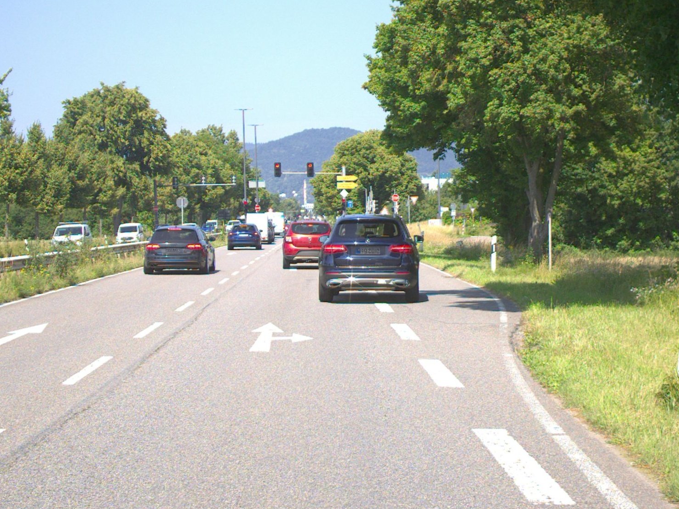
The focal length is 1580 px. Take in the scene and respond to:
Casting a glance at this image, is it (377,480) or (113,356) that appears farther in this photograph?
(113,356)

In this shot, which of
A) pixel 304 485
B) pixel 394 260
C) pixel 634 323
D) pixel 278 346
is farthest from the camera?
pixel 394 260

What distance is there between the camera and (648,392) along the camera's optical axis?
13.0 metres

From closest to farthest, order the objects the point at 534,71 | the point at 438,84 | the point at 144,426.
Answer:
the point at 144,426
the point at 534,71
the point at 438,84

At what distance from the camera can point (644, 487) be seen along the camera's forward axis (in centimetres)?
914

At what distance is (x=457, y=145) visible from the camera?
59.4 meters

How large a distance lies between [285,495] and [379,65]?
169ft

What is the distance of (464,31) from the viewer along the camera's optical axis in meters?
43.6

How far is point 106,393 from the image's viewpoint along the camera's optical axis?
13926 mm

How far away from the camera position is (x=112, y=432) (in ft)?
37.3

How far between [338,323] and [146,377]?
8242 millimetres

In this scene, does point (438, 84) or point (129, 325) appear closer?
point (129, 325)

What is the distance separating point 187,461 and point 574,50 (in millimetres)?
32909

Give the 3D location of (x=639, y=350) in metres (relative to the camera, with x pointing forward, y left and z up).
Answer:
(18.22, -3.46, -1.10)

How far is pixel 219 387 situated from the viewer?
1440cm

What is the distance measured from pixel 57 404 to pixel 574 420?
423 centimetres

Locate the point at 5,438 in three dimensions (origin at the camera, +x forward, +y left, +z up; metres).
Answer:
(10.97, 2.33, -1.28)

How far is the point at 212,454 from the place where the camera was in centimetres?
1030

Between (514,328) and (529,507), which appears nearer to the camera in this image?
(529,507)

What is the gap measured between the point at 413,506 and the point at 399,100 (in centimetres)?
5881

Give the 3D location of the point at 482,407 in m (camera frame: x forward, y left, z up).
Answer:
(13.08, -1.18, -1.26)

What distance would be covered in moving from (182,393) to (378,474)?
469 cm

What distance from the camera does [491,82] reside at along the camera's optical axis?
43367mm
